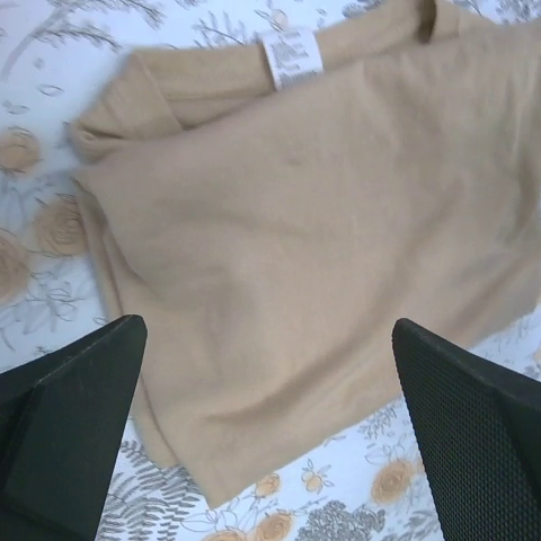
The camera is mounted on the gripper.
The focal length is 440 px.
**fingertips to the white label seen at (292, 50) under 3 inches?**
No.

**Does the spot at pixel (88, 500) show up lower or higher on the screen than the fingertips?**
Lower.

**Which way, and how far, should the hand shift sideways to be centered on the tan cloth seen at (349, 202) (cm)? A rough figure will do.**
5 centimeters right.

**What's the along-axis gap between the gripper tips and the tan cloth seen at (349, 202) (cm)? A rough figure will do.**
12 centimeters.

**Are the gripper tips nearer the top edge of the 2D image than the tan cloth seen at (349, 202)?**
No.

